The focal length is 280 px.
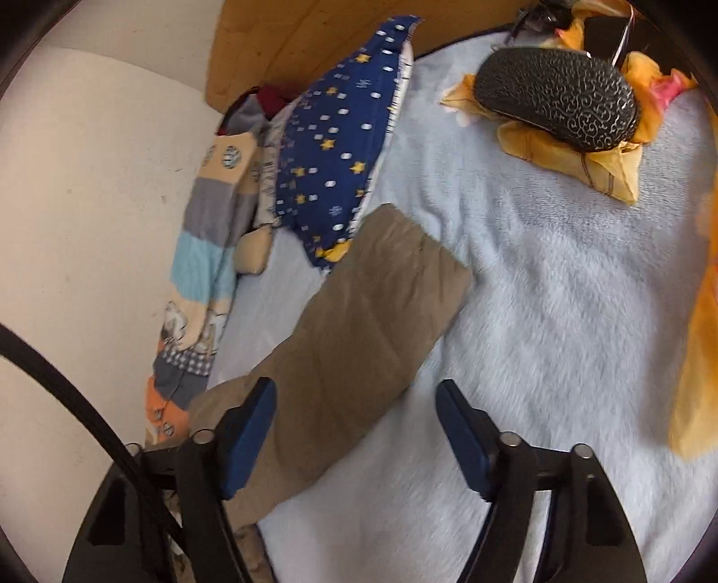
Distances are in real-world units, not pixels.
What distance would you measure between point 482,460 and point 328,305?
19.3cm

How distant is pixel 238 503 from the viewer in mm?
223

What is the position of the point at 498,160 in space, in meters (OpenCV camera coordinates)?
(0.105, -0.108, 0.160)

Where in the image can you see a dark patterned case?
(557, 98)

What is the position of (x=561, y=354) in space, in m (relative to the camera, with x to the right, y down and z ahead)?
(0.103, 0.022, 0.108)

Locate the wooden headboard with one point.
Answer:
(313, 40)

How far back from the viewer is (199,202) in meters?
0.45

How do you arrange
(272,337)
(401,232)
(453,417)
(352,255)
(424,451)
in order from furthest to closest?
(272,337)
(352,255)
(401,232)
(424,451)
(453,417)

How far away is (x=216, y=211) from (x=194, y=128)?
670 mm

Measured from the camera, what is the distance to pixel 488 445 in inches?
2.72

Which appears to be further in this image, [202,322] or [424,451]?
[202,322]

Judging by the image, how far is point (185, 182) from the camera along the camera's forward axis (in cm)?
81.2

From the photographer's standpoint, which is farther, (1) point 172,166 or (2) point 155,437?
(1) point 172,166

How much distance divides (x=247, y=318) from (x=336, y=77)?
43.7 cm

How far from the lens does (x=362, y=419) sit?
19.2 cm

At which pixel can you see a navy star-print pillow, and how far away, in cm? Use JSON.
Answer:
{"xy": [340, 148], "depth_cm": 26.5}

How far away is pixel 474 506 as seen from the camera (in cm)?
11.9

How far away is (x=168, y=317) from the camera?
0.53 m

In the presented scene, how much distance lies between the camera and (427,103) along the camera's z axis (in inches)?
9.07

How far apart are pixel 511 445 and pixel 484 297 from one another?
4.22 inches
